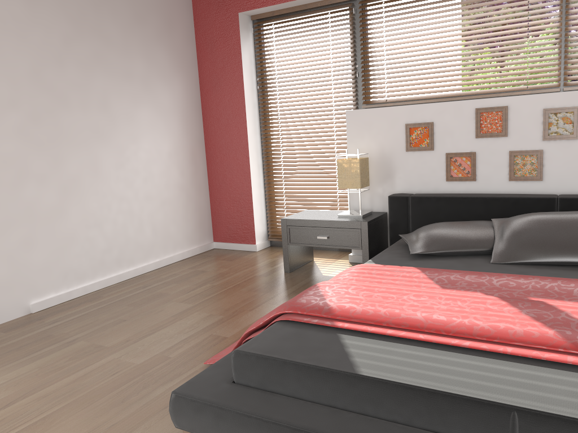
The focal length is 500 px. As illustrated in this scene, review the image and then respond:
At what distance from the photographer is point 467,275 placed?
234 cm

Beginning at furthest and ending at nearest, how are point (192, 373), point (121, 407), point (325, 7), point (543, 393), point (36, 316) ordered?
point (325, 7), point (36, 316), point (192, 373), point (121, 407), point (543, 393)

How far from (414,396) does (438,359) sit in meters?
0.20

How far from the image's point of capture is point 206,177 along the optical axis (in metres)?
4.76

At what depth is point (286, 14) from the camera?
169 inches

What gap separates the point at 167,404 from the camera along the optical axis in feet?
6.66

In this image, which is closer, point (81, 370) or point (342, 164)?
point (81, 370)

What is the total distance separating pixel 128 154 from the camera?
3937 mm

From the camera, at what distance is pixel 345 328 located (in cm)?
189

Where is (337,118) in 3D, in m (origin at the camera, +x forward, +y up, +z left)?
(4.18, 0.82, -0.41)

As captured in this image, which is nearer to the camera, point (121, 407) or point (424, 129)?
point (121, 407)

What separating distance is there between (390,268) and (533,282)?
2.15ft

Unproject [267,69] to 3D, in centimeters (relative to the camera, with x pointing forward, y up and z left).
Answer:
(452, 133, 20)

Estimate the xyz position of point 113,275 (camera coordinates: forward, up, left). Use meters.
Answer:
(3.84, -0.46, 1.34)

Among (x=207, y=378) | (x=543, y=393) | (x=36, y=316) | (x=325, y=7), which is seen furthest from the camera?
(x=325, y=7)

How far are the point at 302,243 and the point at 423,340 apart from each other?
6.78 feet

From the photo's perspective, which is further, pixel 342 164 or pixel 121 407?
pixel 342 164

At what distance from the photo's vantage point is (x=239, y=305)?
3173mm

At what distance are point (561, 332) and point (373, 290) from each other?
75 centimetres

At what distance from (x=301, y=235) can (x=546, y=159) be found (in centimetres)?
172

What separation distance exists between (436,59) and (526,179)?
1.15 meters

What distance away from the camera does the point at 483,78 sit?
3561mm

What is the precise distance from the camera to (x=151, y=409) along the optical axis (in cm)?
200
